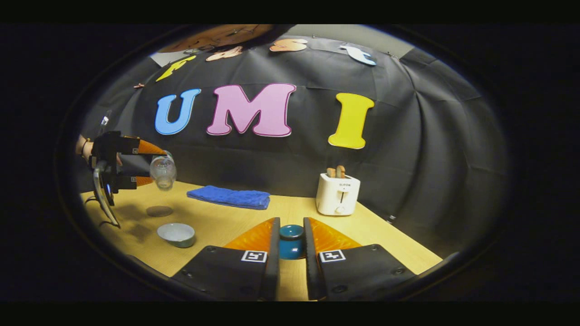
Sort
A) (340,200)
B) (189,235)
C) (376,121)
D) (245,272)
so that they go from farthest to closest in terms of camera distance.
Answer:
(376,121), (340,200), (189,235), (245,272)

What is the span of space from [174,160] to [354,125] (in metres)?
0.94

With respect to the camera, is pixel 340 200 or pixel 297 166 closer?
pixel 340 200

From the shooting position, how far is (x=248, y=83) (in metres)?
0.59

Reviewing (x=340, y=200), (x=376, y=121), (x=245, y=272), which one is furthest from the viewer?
(x=376, y=121)

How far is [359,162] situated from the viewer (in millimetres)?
629

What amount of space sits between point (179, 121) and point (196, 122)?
12.0cm

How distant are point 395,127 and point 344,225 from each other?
575 millimetres

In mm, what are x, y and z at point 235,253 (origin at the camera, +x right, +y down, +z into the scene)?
(-33, 58, 66)

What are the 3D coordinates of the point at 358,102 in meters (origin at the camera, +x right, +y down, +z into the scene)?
(0.312, -0.340, 0.561)

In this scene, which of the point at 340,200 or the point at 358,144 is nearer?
the point at 340,200

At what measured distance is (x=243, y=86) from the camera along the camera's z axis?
0.59 meters

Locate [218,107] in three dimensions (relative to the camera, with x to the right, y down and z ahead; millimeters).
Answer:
(-359, -328, 590)

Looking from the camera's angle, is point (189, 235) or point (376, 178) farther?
point (376, 178)

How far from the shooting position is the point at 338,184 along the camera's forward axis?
0.44 meters

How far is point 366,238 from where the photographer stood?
0.31m

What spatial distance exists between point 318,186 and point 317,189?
0.057 feet

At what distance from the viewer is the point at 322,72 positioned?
1.842 ft

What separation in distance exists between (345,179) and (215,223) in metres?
0.45

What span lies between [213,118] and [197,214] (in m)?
0.51

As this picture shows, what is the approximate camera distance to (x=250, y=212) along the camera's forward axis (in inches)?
18.94

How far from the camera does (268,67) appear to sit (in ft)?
1.90

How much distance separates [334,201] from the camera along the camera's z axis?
0.46 metres
